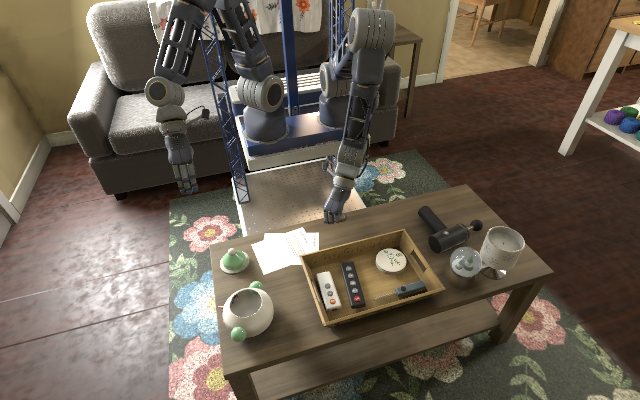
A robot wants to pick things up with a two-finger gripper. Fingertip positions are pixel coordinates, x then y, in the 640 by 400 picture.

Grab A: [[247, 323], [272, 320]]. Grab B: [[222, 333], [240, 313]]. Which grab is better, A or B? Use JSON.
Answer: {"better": "B", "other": "finger_hits_object"}

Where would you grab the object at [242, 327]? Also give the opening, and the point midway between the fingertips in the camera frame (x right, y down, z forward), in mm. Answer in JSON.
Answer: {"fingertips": [[255, 304], [279, 307]], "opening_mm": 66, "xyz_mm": [-144, 289, 983]}

